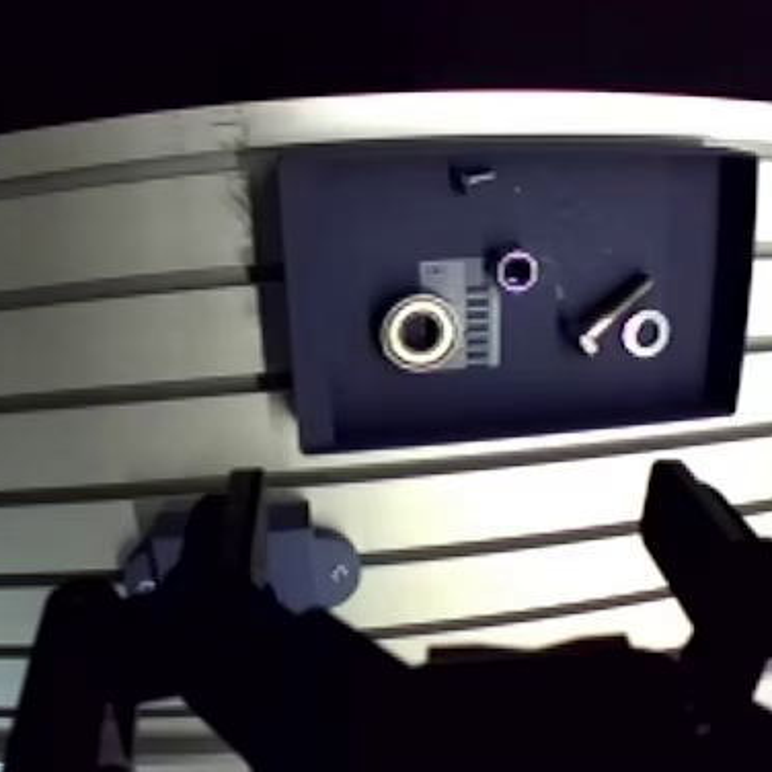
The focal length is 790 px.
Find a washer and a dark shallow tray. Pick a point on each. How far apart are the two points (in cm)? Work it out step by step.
Washer: pixel (423, 354), depth ~ 33.6 cm
Dark shallow tray: pixel (614, 208), depth ~ 32.6 cm
Difference across the image ~ 10.8 cm
Depth difference = 33.6 - 32.6 = 1.0 cm
Straight-line distance = sqrt(difference across the image**2 + depth difference**2) = sqrt(10.8**2 + 1.0**2) = 10.8 cm
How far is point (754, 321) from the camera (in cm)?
35.6
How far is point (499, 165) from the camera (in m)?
0.318
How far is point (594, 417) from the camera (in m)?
0.353
